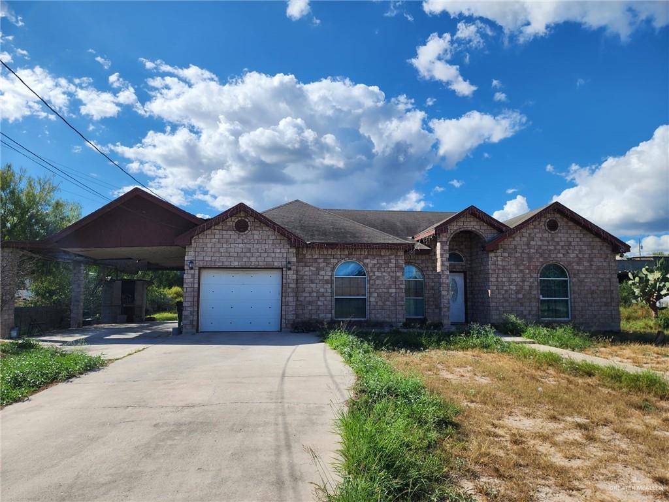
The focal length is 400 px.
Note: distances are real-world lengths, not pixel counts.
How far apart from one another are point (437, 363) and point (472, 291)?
854 centimetres

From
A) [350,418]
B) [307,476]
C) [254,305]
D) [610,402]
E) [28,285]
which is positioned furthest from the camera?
[28,285]

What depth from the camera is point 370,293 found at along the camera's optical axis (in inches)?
607

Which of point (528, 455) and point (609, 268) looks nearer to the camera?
point (528, 455)

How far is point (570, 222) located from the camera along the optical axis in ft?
52.5

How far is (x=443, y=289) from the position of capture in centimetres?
1540

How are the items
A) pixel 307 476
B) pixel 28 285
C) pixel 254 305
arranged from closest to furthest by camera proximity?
pixel 307 476 < pixel 254 305 < pixel 28 285

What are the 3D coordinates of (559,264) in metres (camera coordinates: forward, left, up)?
(15.90, -8.95, -0.53)

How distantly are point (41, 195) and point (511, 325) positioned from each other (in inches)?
928

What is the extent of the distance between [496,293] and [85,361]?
533 inches

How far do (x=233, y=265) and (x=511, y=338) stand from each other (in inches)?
388

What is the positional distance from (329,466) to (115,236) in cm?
1403

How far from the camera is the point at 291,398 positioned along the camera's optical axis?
6160 millimetres

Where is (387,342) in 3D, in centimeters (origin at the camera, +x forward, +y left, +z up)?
(1192, -159, -272)

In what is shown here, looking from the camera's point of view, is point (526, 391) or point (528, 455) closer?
point (528, 455)

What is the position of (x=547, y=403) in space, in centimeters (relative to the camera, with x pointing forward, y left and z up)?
(625, -332, -238)

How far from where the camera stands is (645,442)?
4.82 m

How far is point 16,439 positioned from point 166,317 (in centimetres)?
2436

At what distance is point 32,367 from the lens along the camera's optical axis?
763 cm

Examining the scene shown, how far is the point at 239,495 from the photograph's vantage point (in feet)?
11.1

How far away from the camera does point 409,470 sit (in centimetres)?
365

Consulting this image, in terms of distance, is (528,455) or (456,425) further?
(456,425)

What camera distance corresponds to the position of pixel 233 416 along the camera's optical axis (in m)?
5.30
